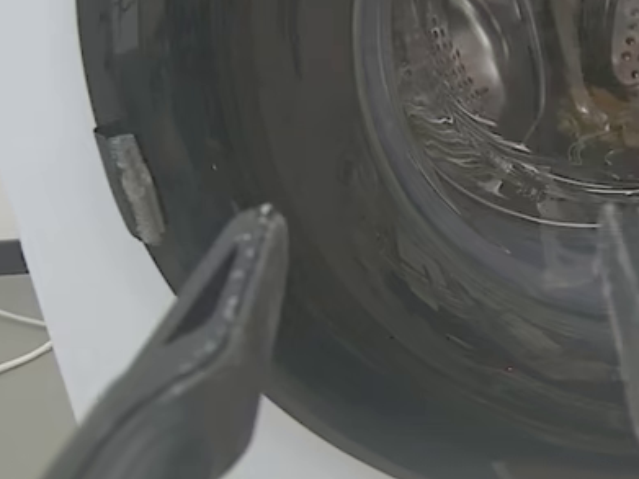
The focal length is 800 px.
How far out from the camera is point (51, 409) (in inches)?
36.39

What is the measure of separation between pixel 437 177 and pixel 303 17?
0.110 meters

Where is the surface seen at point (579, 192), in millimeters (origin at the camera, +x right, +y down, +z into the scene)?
(141, -25, 420)

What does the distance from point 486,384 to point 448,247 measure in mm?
72

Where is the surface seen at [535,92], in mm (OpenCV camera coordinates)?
(110, -75, 397)

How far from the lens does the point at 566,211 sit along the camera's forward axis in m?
0.422

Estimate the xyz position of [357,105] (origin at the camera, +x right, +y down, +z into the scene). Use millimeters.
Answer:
(16, -57, 342)

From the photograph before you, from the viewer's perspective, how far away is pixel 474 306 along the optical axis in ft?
1.265

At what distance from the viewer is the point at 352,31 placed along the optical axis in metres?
0.326

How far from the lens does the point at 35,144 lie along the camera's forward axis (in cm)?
36.6

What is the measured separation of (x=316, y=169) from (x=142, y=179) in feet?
0.228

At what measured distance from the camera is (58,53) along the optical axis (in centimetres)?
34.2

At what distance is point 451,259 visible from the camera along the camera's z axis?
0.384 metres

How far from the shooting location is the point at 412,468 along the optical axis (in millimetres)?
406

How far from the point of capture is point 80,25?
307 mm

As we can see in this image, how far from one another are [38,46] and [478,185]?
208 mm

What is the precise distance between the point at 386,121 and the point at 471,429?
0.525 ft
